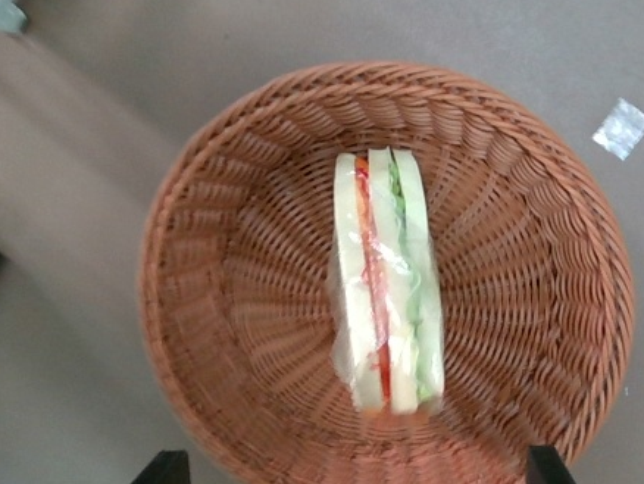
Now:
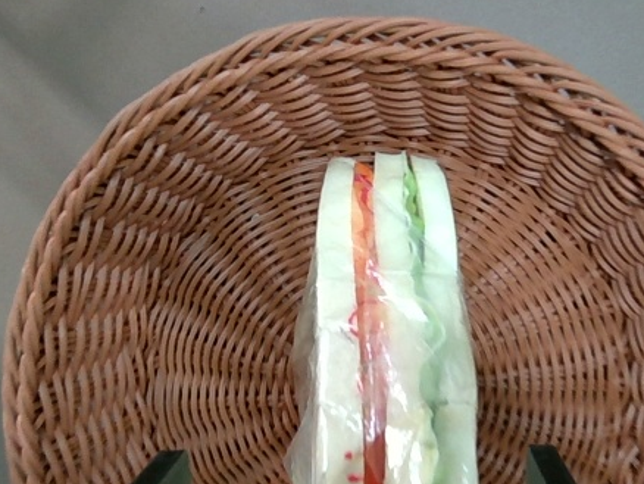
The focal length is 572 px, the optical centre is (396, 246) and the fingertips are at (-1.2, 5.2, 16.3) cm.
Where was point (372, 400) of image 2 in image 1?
[380, 322]
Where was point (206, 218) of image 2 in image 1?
[253, 196]
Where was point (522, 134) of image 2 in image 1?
[469, 130]
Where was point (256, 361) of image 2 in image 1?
[301, 292]
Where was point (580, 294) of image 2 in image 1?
[518, 231]
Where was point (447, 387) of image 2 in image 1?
[423, 311]
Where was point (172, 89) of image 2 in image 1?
[225, 120]
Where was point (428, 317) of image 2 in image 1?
[410, 269]
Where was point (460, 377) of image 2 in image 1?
[431, 304]
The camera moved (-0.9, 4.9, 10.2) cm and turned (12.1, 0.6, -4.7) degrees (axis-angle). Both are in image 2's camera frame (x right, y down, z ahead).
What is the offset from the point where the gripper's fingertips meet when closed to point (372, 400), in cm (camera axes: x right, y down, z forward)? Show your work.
In image 1: (380, 322)
Lens distortion: small
Without the rotation = (380, 322) rotated by (-12.1, -0.6, 4.7) degrees = (361, 448)
Shift in y = 448 - 400 = 48 px
Pixels from centre = 448 - 246 = 202 px
Depth = (focal length * move down - pixels from centre * move ahead) / shift = (572 * 4.9 - 202 * 10.2) / 48 = (2802.8 - 2060.4) / 48 = 742.4 / 48 = 15.5 cm
Right of the camera = (x - centre x) * depth / focal length = (372 - 396) * 15.5 / 572 = -0.7 cm
Down from the camera = (y - centre y) * depth / focal length = (400 - 246) * 15.5 / 572 = 4.2 cm
Offset = (right, down, depth) - fingertips = (-0.7, 4.2, 15.5) - (-1.2, 5.2, 16.3) = (0.5, -1.0, -0.8) cm
If I closed now, would that point be between the fingertips? maybe
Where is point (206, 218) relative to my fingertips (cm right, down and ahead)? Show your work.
In image 1: (253, 196)
Lens distortion: small
Without the rotation = (253, 196) rotated by (-12.1, -0.6, 4.7) degrees = (246, 305)
Shift in y = 305 - 218 = 87 px
Pixels from centre = 305 - 246 = 59 px
Depth = (focal length * move down - pixels from centre * move ahead) / shift = (572 * 4.9 - 59 * 10.2) / 87 = (2802.8 - 601.8) / 87 = 2201 / 87 = 25.3 cm
Right of the camera = (x - centre x) * depth / focal length = (206 - 396) * 25.3 / 572 = -8.4 cm
Down from the camera = (y - centre y) * depth / focal length = (218 - 246) * 25.3 / 572 = -1.2 cm
Offset = (right, down, depth) - fingertips = (-8.4, -1.2, 25.3) - (-1.2, 5.2, 16.3) = (-7.2, -6.4, 9.0) cm
If I closed now, would that point be between the fingertips? no
